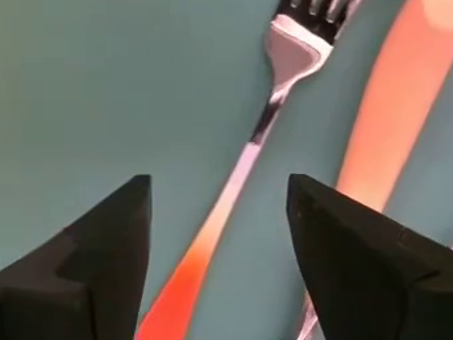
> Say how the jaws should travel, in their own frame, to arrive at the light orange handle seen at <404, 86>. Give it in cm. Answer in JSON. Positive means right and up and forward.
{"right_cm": 6, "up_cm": 2, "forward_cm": 3}
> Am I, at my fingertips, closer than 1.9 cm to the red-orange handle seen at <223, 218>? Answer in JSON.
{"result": false}
